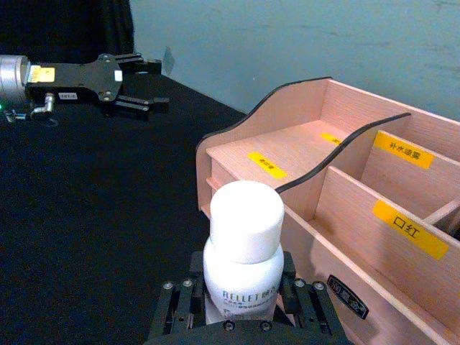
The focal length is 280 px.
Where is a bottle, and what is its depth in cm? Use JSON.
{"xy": [243, 258], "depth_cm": 12.3}
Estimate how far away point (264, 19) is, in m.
0.48
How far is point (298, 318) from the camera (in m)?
0.13
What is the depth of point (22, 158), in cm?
42.6
